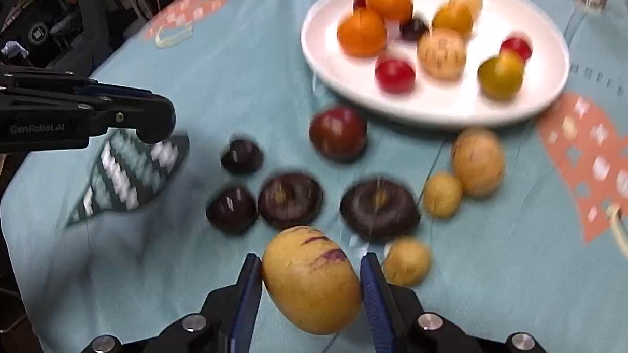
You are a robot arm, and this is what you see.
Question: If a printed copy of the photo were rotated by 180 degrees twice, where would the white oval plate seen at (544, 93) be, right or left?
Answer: Right

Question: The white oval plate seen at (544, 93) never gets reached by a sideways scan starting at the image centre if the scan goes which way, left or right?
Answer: Left

